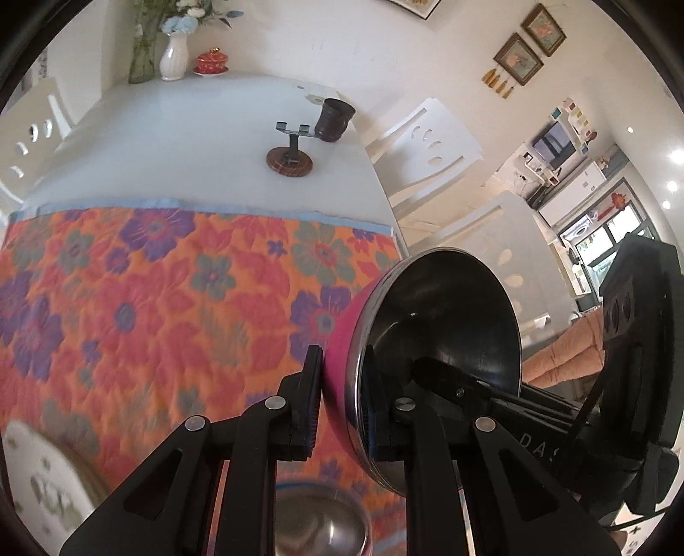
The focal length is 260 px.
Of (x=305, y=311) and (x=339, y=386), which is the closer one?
(x=339, y=386)

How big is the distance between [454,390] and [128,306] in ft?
1.082

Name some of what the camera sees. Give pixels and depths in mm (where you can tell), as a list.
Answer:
- dark mug (334, 119): 495 mm
- floral cloth (148, 309): 245 mm
- wooden-based stand (290, 159): 441 mm
- small red dish (211, 64)
- white table (171, 142): 378 mm
- white patterned plate (46, 483)

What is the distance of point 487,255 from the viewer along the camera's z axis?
0.573 meters

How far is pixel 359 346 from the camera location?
84mm

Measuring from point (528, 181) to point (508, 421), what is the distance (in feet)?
15.696

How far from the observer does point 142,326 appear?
234 millimetres

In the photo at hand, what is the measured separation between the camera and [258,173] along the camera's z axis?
1.383 feet

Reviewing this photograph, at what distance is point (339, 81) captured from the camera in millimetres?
747

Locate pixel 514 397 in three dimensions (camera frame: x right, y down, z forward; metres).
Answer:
(0.079, 0.050, 0.091)

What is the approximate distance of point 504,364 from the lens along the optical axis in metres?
0.131

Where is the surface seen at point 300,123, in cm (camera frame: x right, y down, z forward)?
(-9.5, -40.0, 55.7)

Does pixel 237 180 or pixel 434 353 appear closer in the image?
pixel 434 353

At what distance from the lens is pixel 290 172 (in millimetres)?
446

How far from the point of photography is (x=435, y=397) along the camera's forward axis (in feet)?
0.473

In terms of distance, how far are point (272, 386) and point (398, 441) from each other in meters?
0.232

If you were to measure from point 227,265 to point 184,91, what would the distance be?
1.940ft

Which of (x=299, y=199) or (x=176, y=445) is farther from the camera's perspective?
(x=299, y=199)
